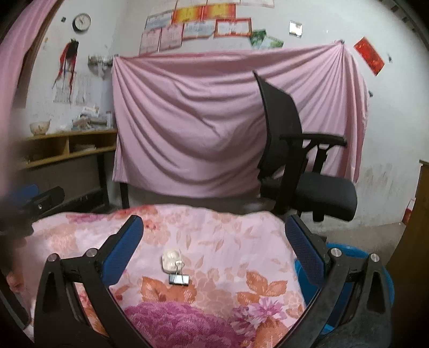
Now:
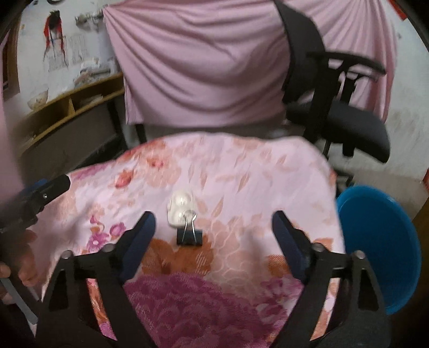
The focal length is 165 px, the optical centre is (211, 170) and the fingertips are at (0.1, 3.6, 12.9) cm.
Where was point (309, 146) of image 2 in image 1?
[273, 218]
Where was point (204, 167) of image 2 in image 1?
[189, 233]
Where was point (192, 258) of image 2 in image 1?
[181, 293]
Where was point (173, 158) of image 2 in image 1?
[164, 224]
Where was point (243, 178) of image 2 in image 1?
[219, 242]
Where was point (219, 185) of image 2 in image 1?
[201, 247]
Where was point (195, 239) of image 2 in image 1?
[183, 280]
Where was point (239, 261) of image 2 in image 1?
[216, 295]
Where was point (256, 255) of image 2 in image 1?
[228, 292]
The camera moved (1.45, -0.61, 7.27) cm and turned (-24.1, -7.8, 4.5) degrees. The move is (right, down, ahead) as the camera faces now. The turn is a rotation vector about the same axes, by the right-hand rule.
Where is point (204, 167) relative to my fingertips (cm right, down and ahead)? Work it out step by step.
Same point in image 1: (189, 233)
Lens distortion: too large to triangulate
Estimated depth ≈ 23.0 cm
Right of the camera = (x − centre x) × depth / focal length = (204 − 211) × 23.0 / 165 = -1.0 cm
Down from the camera = (y − centre y) × depth / focal length = (167 − 170) × 23.0 / 165 = -0.4 cm
Offset = (right, down, depth) − fingertips = (-1.0, -0.4, 23.0) − (0.1, 3.6, 12.9) = (-1.1, -4.0, 10.1) cm
Between the fingers? no
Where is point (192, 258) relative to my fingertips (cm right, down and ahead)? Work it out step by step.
Same point in image 1: (181, 293)
Lens distortion: too large to triangulate
Estimated depth ≈ 12.9 cm
Right of the camera ≈ -1.6 cm
Down from the camera ≈ 7.7 cm
Offset = (right, down, depth) − fingertips = (-1.6, 7.7, 12.9) − (0.1, 3.6, 12.9) = (-1.7, 4.1, 0.0) cm
Between the fingers? no
